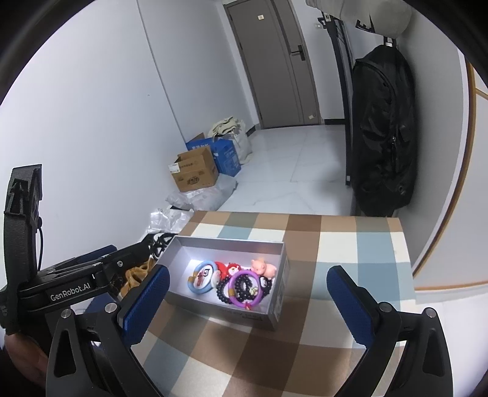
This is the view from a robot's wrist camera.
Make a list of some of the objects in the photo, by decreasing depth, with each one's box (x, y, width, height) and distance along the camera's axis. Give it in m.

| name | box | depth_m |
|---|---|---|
| blue cardboard box | [186, 138, 55, 39] | 1.351 |
| clear plastic bag | [167, 174, 70, 37] | 1.129 |
| brown cardboard box | [169, 146, 50, 46] | 1.112 |
| clear plastic bag | [146, 207, 48, 27] | 1.062 |
| black backpack | [351, 45, 67, 172] | 0.321 |
| gray cardboard box | [157, 236, 132, 94] | 0.302 |
| red toy figurine | [211, 261, 31, 27] | 0.281 |
| blue ring | [188, 260, 30, 34] | 0.256 |
| black bead bracelet | [216, 275, 56, 29] | 0.246 |
| pink pig toy | [250, 258, 27, 21] | 0.239 |
| purple ring | [228, 270, 35, 38] | 0.223 |

